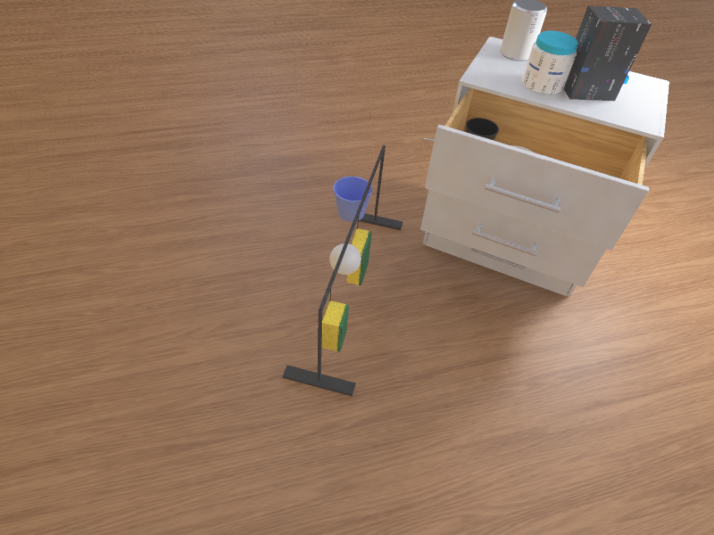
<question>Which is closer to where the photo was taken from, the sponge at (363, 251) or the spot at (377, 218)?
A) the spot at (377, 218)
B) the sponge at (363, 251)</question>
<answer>B)</answer>
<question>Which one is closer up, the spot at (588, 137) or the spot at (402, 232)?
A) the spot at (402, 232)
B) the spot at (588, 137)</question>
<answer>B)</answer>
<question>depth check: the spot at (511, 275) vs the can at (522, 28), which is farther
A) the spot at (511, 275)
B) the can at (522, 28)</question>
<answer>A)</answer>
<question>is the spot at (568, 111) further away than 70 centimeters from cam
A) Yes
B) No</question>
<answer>A)</answer>
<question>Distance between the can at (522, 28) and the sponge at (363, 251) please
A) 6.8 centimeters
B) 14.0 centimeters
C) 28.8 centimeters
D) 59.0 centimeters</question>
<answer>D)</answer>
